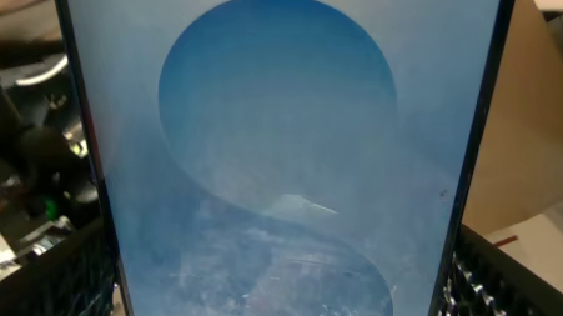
Judging by the wrist camera, the tool tip reaches alignment with the phone at [283, 3] by moving up.
The off-center distance of the phone at [283, 3] from the gripper centerline is 0.001 meters to the right.
